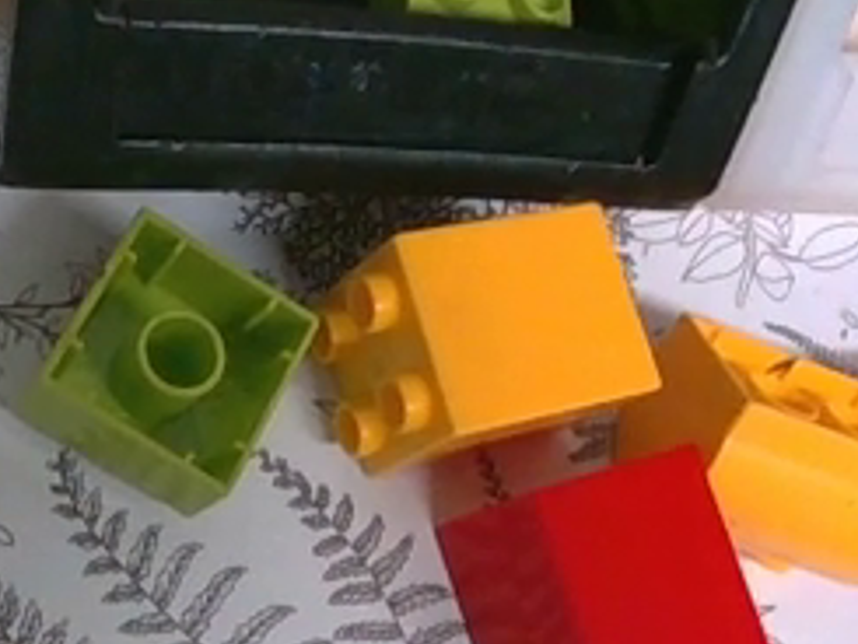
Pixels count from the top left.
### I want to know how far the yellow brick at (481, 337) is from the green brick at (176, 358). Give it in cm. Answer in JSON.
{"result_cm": 4.5}

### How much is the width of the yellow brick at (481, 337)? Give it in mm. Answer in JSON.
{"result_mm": 33}

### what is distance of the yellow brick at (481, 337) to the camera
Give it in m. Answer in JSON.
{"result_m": 0.203}

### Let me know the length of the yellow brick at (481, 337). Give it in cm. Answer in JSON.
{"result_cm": 5.0}

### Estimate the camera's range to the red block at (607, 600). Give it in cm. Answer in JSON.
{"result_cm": 19.8}

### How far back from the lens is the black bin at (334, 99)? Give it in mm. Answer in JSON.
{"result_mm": 200}

